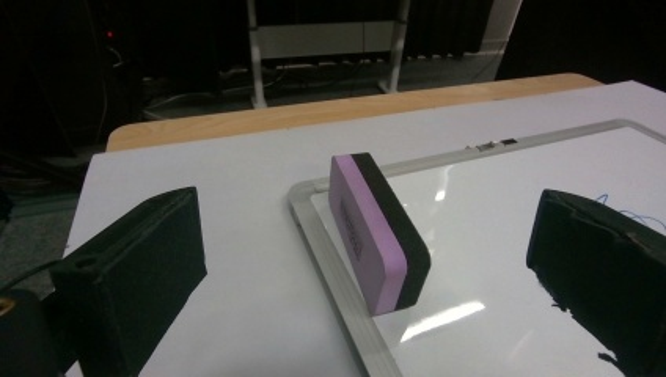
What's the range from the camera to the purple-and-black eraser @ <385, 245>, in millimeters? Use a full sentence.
The estimated depth of the purple-and-black eraser @ <385, 245> from the camera is 186mm.
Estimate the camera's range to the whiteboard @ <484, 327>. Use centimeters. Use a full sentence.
Seen from the camera, the whiteboard @ <484, 327> lies at a depth of 20.7cm.
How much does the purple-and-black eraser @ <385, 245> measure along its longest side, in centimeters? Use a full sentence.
The estimate for the length of the purple-and-black eraser @ <385, 245> is 10.9cm.
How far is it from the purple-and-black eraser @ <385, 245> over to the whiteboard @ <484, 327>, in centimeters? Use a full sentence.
The Euclidean distance from the purple-and-black eraser @ <385, 245> to the whiteboard @ <484, 327> measures 8.7cm.
